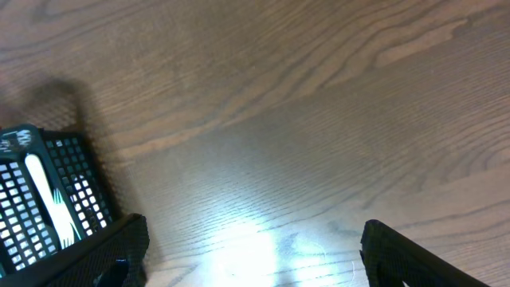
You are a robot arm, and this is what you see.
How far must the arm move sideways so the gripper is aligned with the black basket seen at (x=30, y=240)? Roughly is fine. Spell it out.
left: twelve inches

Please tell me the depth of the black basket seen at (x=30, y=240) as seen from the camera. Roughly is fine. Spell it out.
fourteen inches

